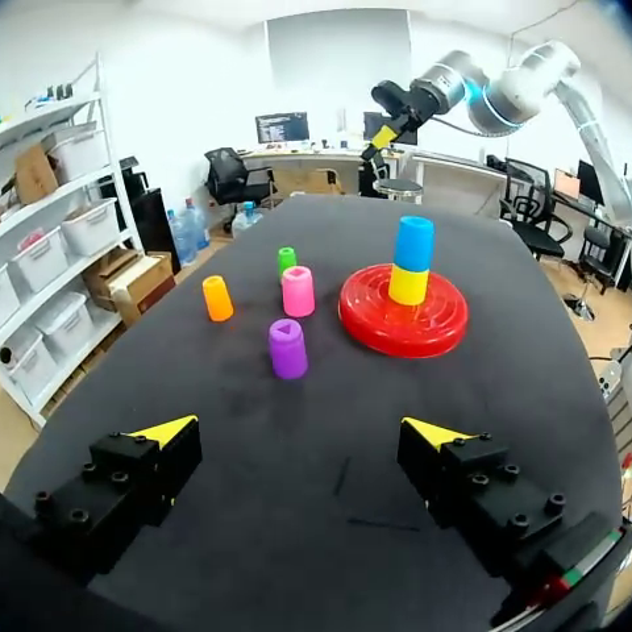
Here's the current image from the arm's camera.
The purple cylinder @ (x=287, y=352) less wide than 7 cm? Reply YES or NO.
YES

